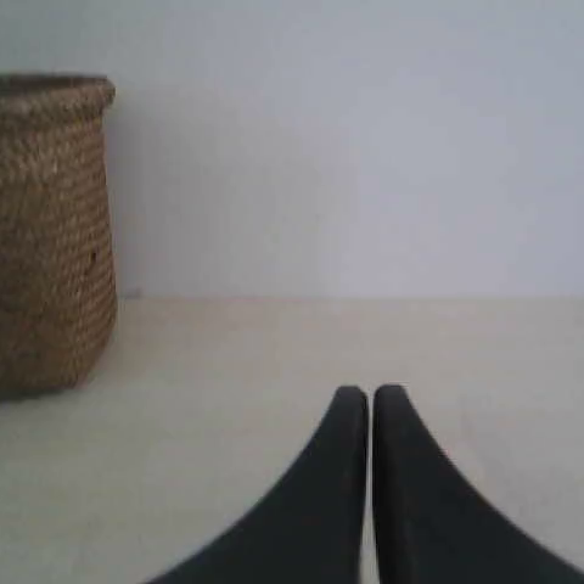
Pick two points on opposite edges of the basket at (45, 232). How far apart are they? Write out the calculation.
True size: about 30.0 cm
Opposite edges: (54, 76), (54, 392)
Size in pixels = 392 - 76 = 316 px
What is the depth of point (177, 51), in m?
0.587
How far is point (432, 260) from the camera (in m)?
0.696
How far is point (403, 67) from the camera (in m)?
0.605
